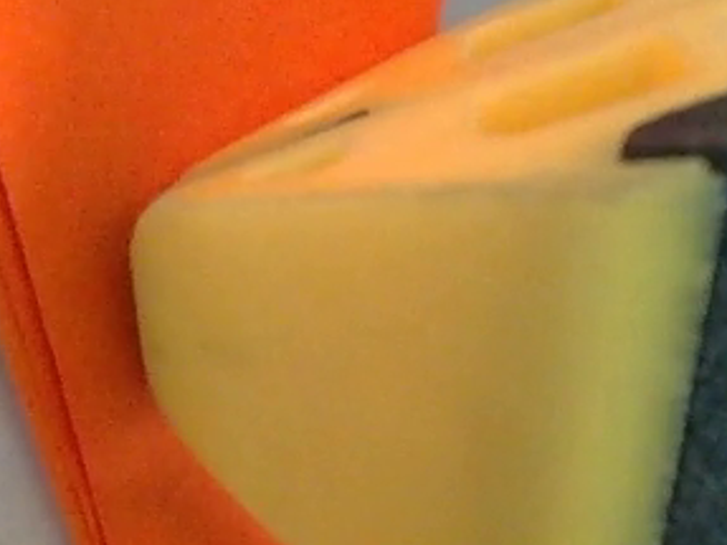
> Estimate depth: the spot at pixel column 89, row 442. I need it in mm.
66 mm.
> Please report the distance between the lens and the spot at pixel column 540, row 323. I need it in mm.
38 mm.
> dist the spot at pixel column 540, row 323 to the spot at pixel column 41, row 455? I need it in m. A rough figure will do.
0.04 m.
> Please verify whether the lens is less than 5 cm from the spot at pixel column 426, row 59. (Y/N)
N.
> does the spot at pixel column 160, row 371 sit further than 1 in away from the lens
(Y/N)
Y.
